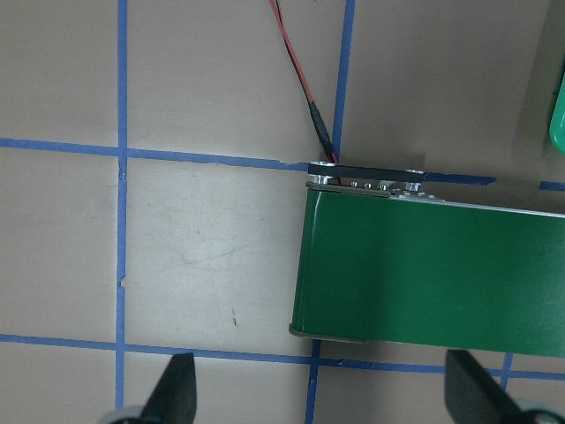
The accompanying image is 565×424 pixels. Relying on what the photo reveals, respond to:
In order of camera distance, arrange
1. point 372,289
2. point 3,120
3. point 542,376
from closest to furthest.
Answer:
point 372,289
point 3,120
point 542,376

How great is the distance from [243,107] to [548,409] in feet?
1.75

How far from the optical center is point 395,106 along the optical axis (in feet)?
1.48

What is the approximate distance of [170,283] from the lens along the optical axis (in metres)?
0.49

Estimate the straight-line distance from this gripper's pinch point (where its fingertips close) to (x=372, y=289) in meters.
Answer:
0.27

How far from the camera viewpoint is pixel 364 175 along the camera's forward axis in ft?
1.34

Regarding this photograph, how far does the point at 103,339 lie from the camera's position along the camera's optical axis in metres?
0.50

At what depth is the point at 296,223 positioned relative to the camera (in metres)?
0.47

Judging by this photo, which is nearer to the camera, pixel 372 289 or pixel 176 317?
pixel 372 289

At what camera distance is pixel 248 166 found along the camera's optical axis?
1.514ft

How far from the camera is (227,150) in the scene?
0.46 m

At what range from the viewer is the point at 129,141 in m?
0.46

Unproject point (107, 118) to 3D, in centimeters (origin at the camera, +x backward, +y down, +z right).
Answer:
(-45.1, -10.4, -19.6)

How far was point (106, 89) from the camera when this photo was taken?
0.45 m

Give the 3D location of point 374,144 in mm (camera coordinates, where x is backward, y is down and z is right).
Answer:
(-458, -77, 100)

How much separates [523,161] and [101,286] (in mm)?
510

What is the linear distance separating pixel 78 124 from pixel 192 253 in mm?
191

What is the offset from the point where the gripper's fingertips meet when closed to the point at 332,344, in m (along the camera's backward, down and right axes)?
(-0.342, 0.102, 0.046)

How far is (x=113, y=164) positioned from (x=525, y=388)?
1.871ft

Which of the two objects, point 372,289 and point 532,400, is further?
point 532,400

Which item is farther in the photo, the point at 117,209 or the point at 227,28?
the point at 117,209

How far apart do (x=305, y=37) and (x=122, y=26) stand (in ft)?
0.64

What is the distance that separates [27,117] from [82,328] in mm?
253

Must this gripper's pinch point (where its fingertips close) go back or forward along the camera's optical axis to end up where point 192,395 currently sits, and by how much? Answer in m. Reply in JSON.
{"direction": "back", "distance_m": 0.019}

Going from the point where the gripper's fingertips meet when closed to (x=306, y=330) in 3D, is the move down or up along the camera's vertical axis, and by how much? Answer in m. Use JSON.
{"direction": "down", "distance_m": 0.063}

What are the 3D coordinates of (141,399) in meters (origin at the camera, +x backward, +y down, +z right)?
(-0.515, 0.234, -0.180)

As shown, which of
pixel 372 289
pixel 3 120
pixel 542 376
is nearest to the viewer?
pixel 372 289
